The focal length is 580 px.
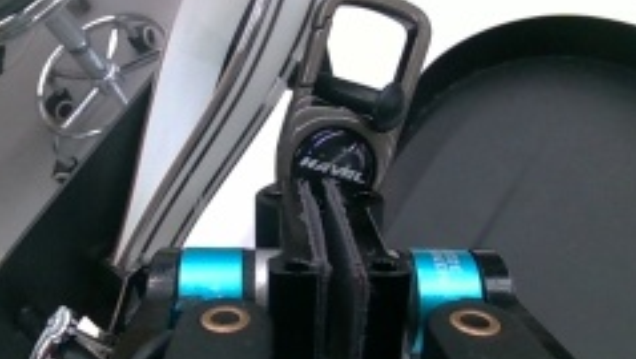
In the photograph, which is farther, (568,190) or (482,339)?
(568,190)

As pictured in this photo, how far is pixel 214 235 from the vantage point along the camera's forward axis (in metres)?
0.33

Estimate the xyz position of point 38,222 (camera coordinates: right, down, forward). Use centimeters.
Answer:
(-5.0, 0.8, 9.8)

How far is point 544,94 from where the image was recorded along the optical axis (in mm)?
314

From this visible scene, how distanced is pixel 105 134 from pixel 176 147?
0.046ft

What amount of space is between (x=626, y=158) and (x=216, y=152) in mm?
245

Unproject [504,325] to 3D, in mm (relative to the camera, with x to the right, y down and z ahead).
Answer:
(23, 18, 73)

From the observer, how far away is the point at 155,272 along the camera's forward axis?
84 mm

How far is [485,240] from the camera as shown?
0.921 feet

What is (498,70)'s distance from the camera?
0.33 metres

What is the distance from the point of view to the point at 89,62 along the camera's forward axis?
3.608 ft

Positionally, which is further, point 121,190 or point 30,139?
point 30,139

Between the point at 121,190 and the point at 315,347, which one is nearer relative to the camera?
the point at 315,347

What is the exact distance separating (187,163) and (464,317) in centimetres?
5.5

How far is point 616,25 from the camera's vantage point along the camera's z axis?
294 millimetres

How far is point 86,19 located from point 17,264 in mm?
1545

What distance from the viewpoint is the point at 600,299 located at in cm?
25.8
